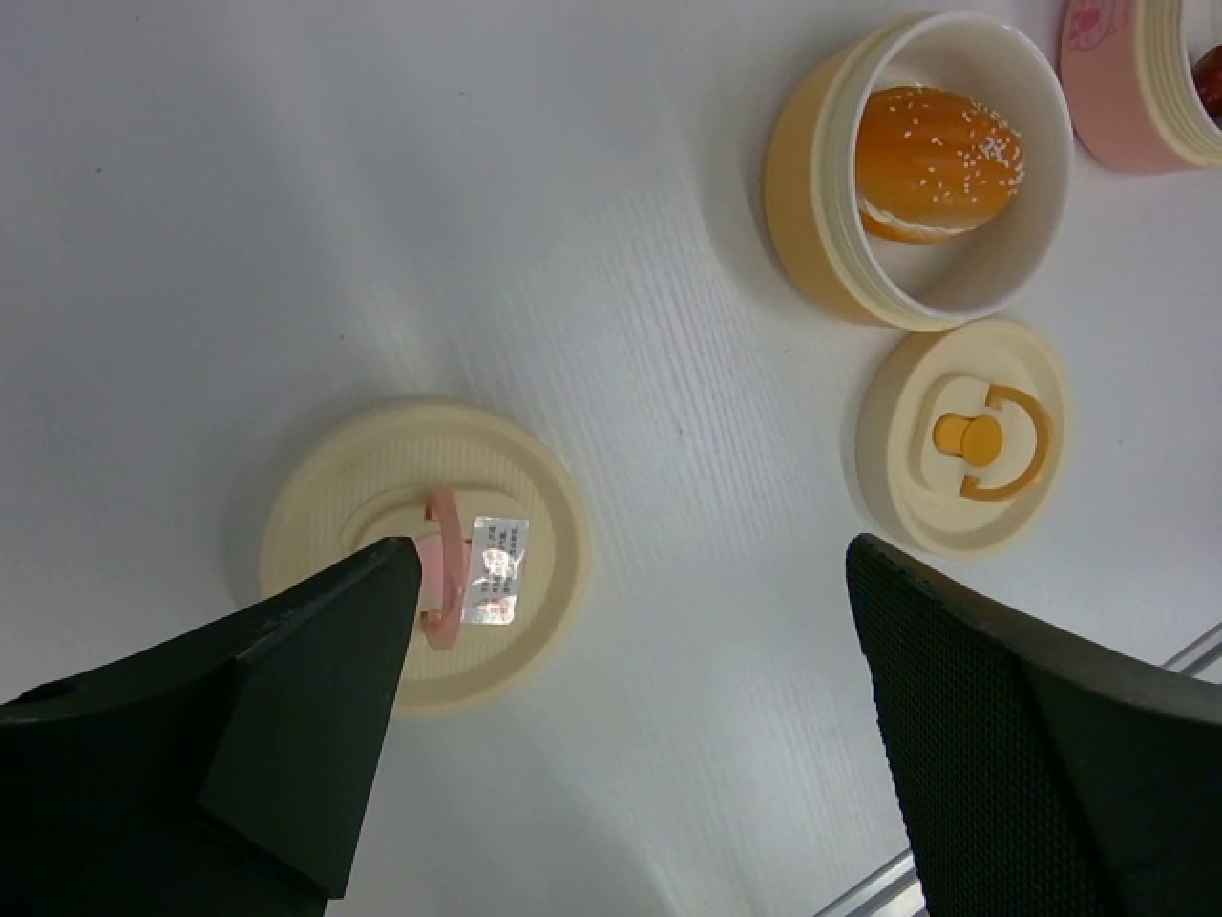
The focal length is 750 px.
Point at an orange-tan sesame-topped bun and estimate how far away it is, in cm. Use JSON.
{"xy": [940, 161], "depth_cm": 26.3}
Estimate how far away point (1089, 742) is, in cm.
6.9
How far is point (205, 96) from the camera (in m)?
0.226
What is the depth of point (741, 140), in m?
0.294
